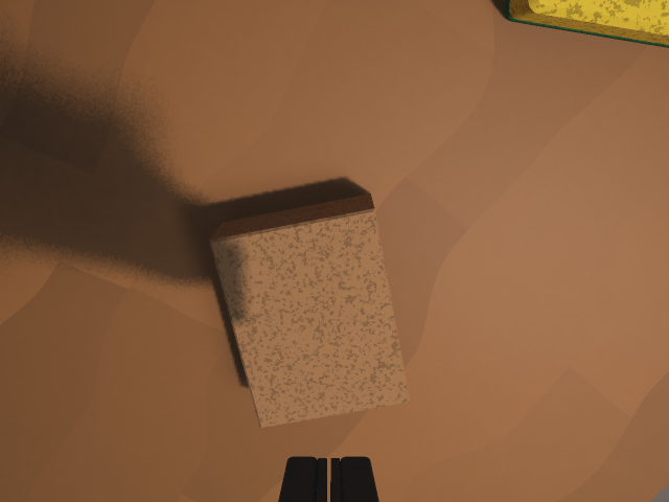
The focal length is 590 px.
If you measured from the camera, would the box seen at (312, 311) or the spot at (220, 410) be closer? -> box seen at (312, 311)
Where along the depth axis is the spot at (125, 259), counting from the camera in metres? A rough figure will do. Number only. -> 0.20
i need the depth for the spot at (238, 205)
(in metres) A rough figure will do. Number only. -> 0.20
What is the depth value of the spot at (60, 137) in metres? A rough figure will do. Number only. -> 0.19
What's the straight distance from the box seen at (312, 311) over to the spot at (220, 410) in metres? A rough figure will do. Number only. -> 0.07
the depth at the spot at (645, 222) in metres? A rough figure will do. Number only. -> 0.20
